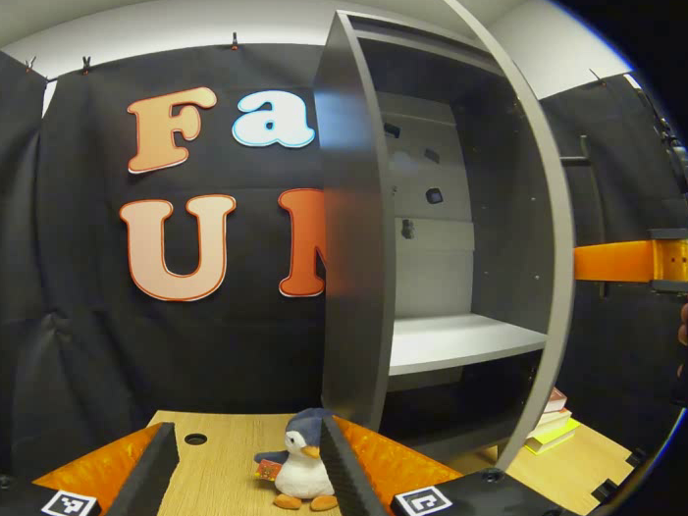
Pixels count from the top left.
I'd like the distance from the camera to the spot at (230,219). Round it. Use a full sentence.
In camera coordinates, the spot at (230,219) has a depth of 79 centimetres.
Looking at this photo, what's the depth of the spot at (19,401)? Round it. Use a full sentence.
The image puts the spot at (19,401) at a depth of 38 centimetres.
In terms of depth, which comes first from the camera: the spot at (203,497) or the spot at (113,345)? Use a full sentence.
The nearer to the camera, of the spot at (203,497) and the spot at (113,345), is the spot at (203,497).
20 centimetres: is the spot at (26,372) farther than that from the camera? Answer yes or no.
Yes.
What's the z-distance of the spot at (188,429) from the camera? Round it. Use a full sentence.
Measured from the camera, the spot at (188,429) is 62 centimetres away.
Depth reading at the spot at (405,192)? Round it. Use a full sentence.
The camera is separated from the spot at (405,192) by 72 centimetres.
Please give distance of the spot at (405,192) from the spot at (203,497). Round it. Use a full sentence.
The spot at (405,192) and the spot at (203,497) are 84 centimetres apart.
